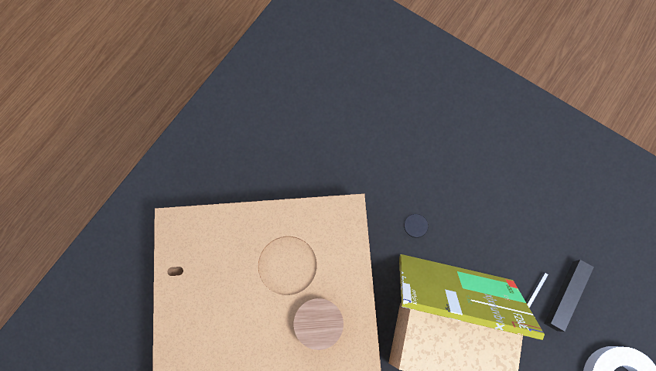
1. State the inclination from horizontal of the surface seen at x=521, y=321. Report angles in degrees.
61
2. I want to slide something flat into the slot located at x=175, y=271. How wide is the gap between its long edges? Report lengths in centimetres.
0.8
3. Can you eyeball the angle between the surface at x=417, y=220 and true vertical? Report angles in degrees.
90
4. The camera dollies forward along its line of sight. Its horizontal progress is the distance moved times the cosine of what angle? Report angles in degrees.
75
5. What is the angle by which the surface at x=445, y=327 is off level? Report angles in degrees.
0
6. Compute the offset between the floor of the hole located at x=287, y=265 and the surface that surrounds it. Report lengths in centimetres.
0.4
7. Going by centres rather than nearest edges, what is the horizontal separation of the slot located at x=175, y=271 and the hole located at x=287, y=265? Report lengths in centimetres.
10.4
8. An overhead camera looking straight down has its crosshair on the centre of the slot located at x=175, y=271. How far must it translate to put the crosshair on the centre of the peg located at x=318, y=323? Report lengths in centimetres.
14.2
